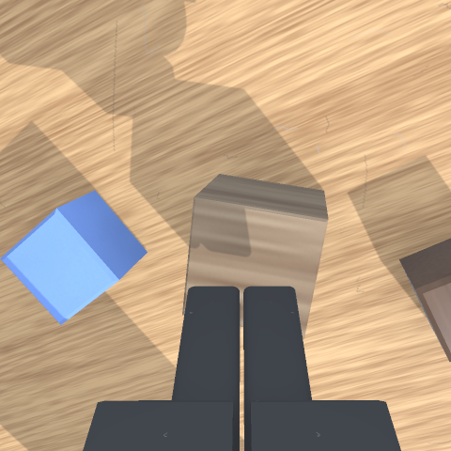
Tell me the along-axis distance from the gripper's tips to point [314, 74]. ~7 centimeters.
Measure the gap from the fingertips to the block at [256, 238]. ~2 centimeters.
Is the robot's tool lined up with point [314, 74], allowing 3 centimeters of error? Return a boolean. False
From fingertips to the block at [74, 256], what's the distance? ~6 centimeters.
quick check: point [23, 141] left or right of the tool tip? Left.
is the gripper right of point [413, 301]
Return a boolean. False
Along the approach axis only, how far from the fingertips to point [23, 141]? ~7 centimeters.
